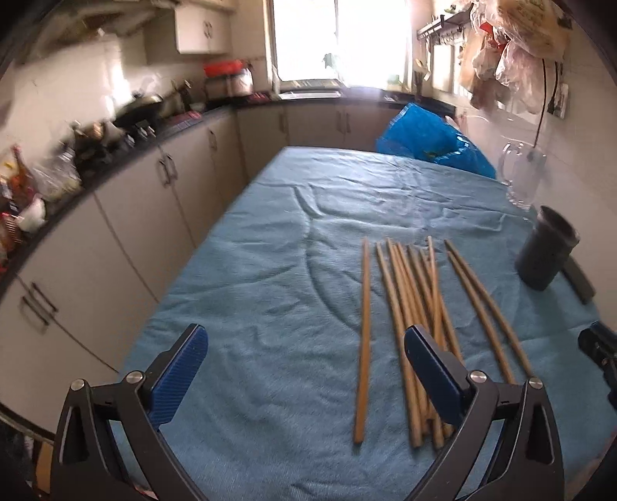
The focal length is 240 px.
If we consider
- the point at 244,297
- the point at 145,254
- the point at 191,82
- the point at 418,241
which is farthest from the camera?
the point at 191,82

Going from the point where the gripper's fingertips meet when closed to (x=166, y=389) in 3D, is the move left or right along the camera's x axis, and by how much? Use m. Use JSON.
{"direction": "left", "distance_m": 0.051}

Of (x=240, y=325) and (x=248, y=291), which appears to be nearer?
(x=240, y=325)

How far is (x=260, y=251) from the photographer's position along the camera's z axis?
0.961 feet

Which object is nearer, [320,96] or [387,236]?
[387,236]

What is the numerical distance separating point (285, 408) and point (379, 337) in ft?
0.346

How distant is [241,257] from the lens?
0.285 meters

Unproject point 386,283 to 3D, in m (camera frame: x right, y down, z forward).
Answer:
(0.087, 0.028, 0.248)

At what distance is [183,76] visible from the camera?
1.278 m

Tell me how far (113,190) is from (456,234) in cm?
98.8

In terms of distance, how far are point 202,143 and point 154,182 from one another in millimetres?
418

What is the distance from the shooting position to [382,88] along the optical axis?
1505 millimetres

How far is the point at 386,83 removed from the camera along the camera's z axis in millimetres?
1467

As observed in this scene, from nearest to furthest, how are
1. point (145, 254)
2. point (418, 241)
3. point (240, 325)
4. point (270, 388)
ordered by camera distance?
point (270, 388)
point (240, 325)
point (418, 241)
point (145, 254)

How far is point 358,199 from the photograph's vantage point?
384 mm

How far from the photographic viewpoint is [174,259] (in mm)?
1040

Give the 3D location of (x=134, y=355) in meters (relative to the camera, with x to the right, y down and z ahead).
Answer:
(-0.176, 0.100, 0.181)

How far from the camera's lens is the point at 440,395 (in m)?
0.069

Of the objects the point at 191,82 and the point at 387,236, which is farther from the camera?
the point at 191,82

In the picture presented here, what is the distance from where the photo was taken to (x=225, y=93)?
1.213 m

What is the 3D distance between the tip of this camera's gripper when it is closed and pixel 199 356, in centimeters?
6.2

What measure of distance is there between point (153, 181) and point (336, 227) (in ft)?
2.911

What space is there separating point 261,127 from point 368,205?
1.361 metres

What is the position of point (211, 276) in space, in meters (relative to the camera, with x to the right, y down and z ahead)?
(-0.111, 0.022, 0.262)

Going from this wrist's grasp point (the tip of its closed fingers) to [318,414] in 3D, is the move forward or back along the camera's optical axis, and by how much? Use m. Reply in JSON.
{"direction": "forward", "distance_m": 0.024}

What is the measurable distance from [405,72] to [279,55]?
1072 millimetres

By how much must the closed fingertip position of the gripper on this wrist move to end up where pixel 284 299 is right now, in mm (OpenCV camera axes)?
(-23, 8, 109)
